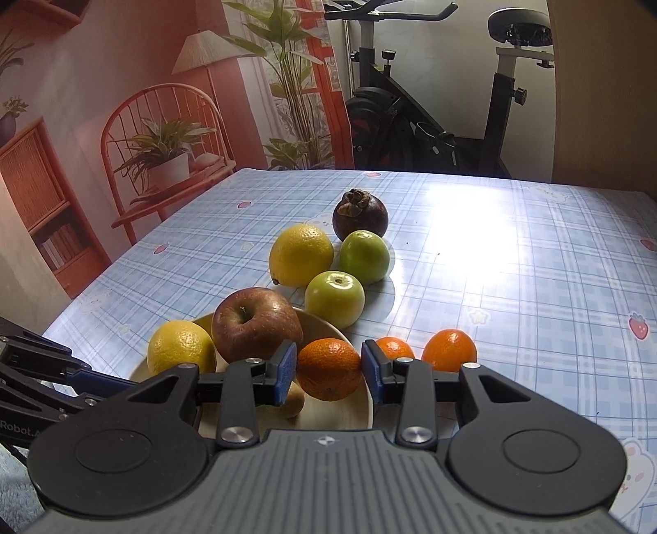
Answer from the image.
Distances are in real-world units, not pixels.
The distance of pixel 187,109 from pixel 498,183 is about 88.6 centimeters.
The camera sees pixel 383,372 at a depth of 10.1 centimeters.
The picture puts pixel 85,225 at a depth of 73.2 centimeters.
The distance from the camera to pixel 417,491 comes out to 4.0 centimeters.
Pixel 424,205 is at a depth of 38.3 centimeters.
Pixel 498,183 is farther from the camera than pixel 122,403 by 33.9 centimeters.
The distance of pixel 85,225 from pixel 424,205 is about 94.8 centimeters.
